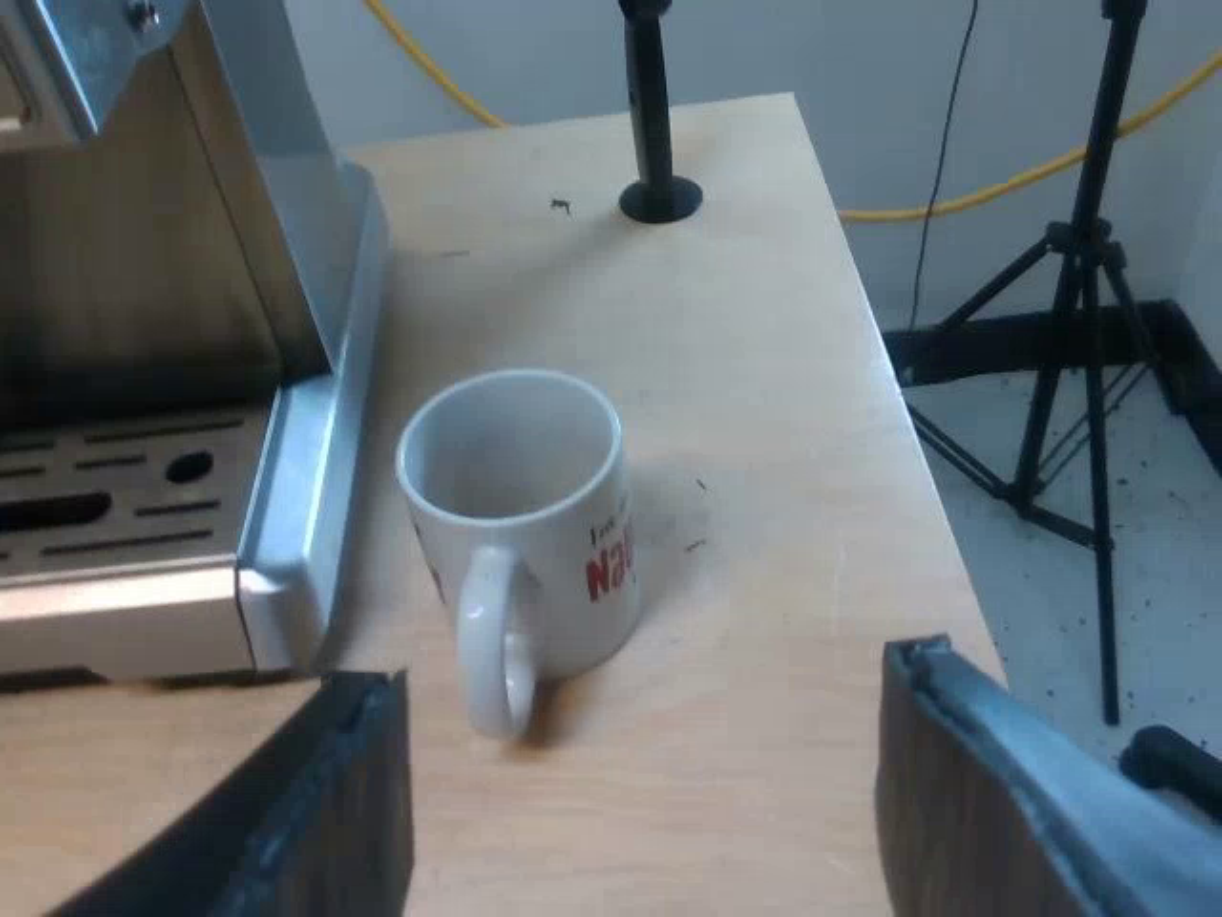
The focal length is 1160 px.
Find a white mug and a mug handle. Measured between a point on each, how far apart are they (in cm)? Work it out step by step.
White mug: pixel (510, 459), depth ≈ 47.0 cm
Mug handle: pixel (493, 654), depth ≈ 38.6 cm
Difference in the image plane ≈ 6.6 cm
Depth difference = 47.0 - 38.6 = 8.4 cm
Total distance = sqrt(difference in the image plane^2 + depth difference^2) = sqrt(6.6^2 + 8.4^2) = 10.7 cm
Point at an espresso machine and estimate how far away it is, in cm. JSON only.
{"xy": [193, 249], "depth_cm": 47.9}
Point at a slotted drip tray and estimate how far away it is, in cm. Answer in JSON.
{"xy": [125, 495], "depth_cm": 47.5}
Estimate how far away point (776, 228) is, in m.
0.672
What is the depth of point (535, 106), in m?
1.375
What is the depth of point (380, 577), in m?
0.508
